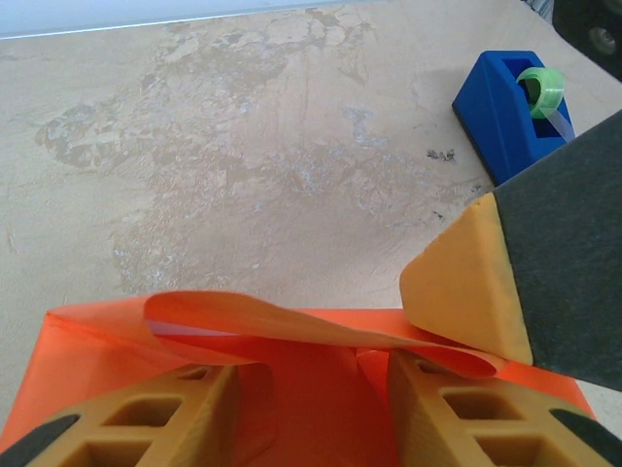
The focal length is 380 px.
Question: How far is the green roll from the end of the gripper fingers, in inches?
Answer: 13.6 inches

